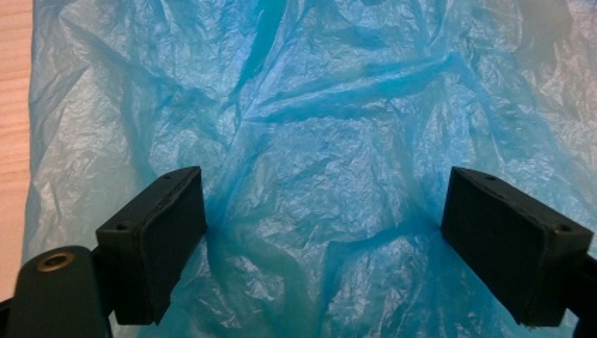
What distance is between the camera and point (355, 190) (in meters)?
0.10

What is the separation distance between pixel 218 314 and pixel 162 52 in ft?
0.34

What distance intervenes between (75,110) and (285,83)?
81 millimetres

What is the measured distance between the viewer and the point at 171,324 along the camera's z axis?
3.47 inches

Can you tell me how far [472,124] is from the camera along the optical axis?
11.2 cm

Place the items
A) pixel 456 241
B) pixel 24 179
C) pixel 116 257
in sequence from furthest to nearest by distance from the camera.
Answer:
pixel 24 179 → pixel 456 241 → pixel 116 257

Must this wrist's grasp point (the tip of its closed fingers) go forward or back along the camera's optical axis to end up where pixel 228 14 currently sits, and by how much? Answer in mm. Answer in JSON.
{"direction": "forward", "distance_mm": 21}

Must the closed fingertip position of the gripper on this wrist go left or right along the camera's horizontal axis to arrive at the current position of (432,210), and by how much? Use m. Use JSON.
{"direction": "right", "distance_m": 0.034}

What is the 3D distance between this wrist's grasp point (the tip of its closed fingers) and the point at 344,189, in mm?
10

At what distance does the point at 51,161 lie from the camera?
0.11 m

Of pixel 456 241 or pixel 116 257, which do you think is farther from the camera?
pixel 456 241

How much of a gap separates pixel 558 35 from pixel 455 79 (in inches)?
1.79

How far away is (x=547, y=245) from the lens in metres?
0.06

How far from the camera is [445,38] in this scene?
0.415ft

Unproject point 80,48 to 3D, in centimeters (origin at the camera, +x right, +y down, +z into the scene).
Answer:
(-9.0, -5.0, 12.6)

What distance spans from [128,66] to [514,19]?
0.16 meters

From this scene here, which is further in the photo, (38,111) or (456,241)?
(38,111)

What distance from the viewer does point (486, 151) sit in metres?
0.11

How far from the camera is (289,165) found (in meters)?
0.11

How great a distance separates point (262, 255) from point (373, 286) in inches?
1.43

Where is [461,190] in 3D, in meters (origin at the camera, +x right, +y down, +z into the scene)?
(0.043, 0.006, 0.079)

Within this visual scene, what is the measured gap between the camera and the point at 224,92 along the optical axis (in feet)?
0.39

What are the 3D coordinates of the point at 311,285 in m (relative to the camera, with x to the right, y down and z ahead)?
(0.005, 0.036, 0.094)

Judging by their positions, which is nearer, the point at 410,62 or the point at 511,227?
the point at 511,227

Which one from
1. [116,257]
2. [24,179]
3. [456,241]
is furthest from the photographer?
[24,179]

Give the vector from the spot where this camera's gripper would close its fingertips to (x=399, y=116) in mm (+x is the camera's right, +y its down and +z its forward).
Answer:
(27, -26, 1)

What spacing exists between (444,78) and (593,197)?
63mm
